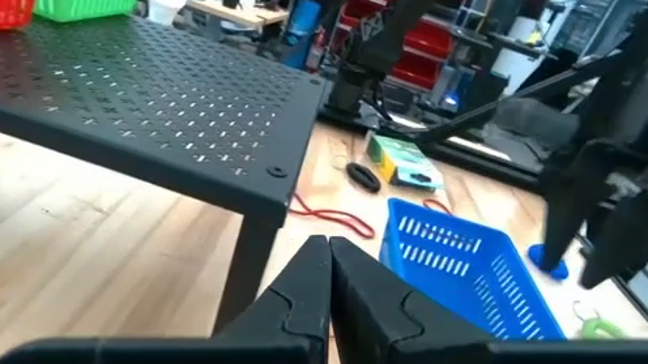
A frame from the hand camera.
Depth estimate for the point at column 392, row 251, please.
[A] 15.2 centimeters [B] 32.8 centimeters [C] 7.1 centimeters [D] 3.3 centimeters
B
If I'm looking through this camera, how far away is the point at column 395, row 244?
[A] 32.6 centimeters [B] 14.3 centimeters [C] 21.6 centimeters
A
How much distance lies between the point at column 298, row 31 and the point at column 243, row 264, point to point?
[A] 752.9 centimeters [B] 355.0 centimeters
B
